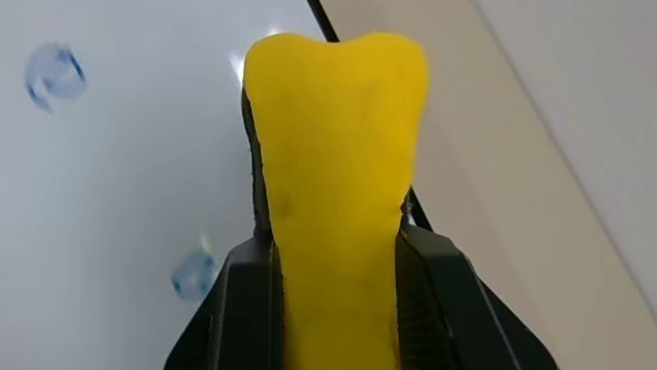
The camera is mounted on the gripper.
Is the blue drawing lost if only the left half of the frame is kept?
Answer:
no
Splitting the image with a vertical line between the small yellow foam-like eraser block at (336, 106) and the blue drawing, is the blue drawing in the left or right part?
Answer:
left
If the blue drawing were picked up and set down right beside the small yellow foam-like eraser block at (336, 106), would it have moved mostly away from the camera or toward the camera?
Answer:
toward the camera
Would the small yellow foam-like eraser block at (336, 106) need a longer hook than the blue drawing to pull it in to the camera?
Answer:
no
